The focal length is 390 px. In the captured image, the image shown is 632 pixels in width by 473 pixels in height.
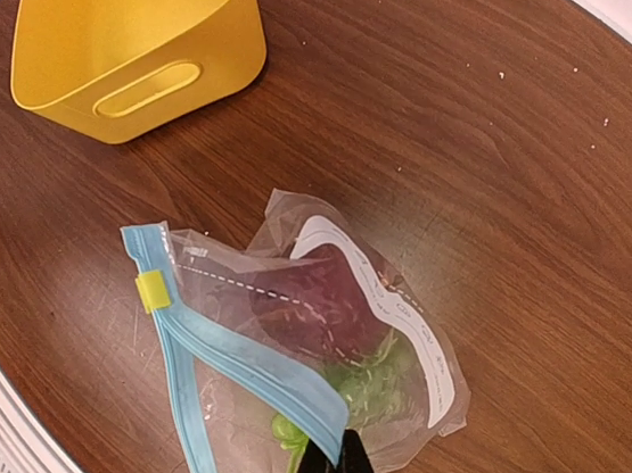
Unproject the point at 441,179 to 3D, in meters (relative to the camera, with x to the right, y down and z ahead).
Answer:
(0.098, -0.045, 0.290)

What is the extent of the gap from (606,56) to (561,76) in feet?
0.251

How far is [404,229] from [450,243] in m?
0.037

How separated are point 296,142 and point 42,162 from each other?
283 millimetres

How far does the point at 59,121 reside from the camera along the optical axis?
242mm

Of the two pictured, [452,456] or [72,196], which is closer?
[452,456]

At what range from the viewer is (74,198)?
32.8 centimetres

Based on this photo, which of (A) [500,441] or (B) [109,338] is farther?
(B) [109,338]

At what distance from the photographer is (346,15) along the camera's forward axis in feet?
1.065

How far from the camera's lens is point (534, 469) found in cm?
24.2

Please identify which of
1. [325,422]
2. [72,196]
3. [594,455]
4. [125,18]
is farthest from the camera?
[125,18]

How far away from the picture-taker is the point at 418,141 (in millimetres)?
297

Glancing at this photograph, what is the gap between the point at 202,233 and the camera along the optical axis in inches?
12.02

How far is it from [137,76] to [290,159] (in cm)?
13.6

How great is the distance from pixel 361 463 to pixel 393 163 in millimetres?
253

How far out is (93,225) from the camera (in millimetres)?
320

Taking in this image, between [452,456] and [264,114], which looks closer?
[452,456]

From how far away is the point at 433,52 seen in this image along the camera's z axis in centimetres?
30.8

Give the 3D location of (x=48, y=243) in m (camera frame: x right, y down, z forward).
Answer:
(-0.269, 0.006, 0.325)

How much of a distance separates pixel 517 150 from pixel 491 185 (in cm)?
4.2

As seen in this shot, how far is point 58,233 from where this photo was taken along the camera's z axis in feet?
1.066

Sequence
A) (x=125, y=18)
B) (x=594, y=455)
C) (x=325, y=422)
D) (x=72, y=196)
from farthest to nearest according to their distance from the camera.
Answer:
1. (x=125, y=18)
2. (x=72, y=196)
3. (x=594, y=455)
4. (x=325, y=422)

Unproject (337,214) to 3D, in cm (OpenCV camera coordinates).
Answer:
(1.6, -1.7, 29.4)
